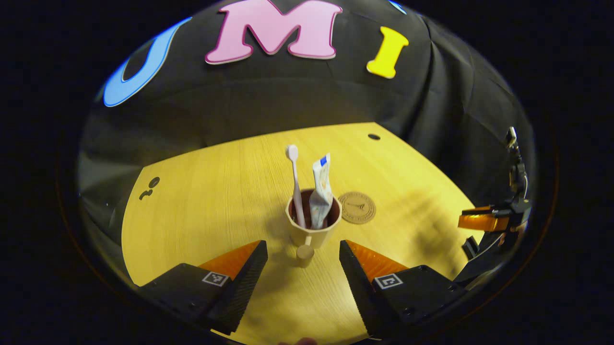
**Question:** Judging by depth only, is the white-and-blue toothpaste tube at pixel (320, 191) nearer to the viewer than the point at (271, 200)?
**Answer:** yes

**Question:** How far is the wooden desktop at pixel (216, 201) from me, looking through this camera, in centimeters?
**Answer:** 31.0 cm.

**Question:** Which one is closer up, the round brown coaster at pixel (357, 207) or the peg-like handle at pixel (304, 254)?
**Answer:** Pretty sure it's the peg-like handle.

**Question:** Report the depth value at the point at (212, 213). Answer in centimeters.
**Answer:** Maybe 28.5 cm.

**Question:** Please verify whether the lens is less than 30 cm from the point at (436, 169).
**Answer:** no

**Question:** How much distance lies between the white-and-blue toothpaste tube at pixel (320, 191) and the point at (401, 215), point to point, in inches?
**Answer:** Approximately 9.9 in.

